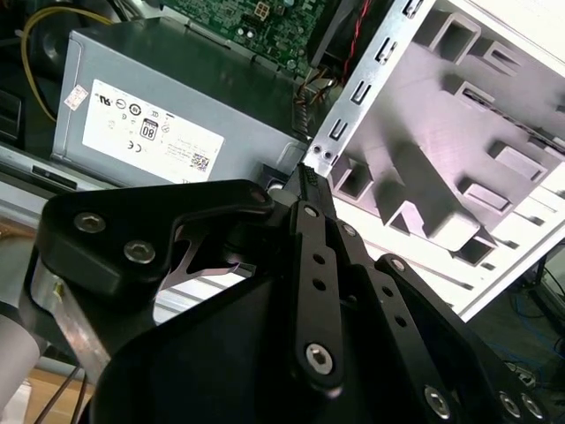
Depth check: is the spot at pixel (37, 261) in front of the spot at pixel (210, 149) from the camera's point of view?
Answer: Yes
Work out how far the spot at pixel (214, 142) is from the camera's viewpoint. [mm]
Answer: 207
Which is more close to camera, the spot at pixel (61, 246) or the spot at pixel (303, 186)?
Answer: spot at pixel (61, 246)
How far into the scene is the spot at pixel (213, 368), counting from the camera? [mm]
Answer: 61
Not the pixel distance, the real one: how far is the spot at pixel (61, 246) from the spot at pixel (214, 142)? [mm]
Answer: 146
